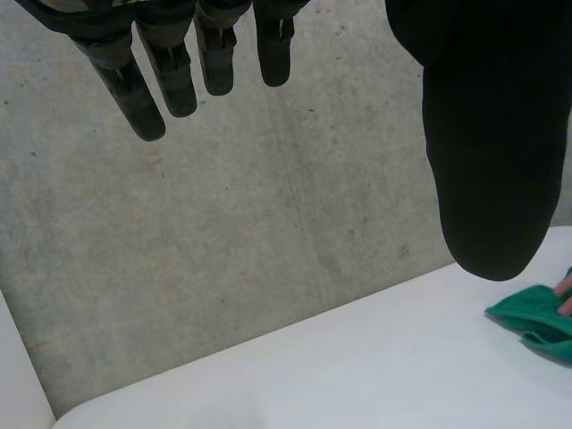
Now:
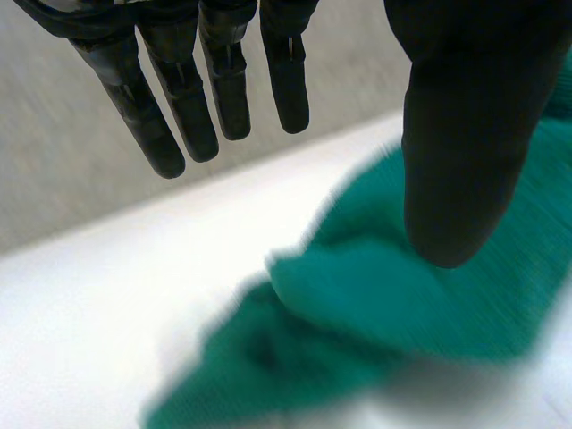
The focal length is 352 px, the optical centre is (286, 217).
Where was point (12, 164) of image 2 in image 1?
[165, 313]
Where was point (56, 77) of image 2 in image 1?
[213, 239]
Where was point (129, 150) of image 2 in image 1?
[262, 300]
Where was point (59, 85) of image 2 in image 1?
[214, 245]
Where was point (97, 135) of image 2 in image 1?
[238, 287]
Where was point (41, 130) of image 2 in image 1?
[194, 283]
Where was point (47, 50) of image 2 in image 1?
[210, 218]
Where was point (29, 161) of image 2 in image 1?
[179, 310]
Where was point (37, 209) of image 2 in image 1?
[177, 354]
